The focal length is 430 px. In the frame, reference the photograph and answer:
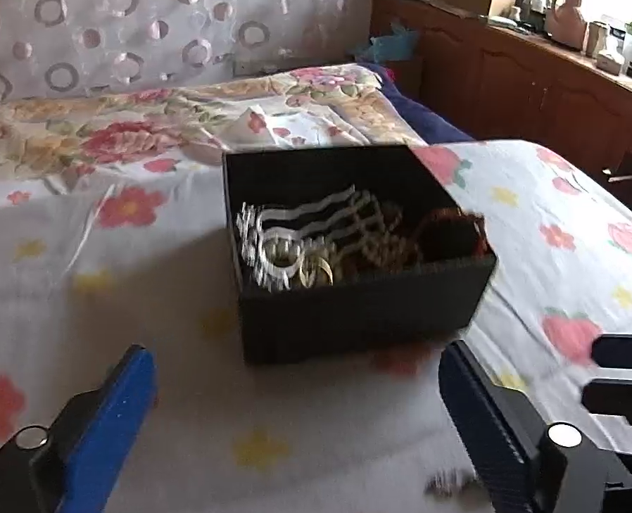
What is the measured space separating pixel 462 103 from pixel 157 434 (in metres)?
1.782

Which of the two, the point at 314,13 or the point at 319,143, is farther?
the point at 314,13

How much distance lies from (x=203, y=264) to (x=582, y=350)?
247mm

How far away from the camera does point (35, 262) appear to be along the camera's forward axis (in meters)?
0.252

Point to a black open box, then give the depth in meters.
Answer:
[356, 298], 0.191 meters

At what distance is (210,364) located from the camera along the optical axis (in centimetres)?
21.1

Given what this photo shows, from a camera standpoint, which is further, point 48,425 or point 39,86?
point 39,86

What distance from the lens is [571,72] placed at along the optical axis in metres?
1.156

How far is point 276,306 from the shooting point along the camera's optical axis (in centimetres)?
18.3

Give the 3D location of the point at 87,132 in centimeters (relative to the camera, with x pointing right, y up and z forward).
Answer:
(-58.8, 31.5, 97.3)

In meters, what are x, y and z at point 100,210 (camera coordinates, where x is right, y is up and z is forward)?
(-0.165, 0.034, 0.302)

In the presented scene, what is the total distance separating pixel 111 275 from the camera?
252 millimetres

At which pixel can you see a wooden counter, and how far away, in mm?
(581, 87), 1141 mm

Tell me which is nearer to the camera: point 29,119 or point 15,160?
point 15,160

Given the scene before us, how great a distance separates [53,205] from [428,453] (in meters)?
0.318

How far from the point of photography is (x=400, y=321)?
0.693ft

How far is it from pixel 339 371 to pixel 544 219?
0.789 ft

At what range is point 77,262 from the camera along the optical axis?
0.844 ft

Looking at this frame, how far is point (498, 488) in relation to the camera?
0.076 meters
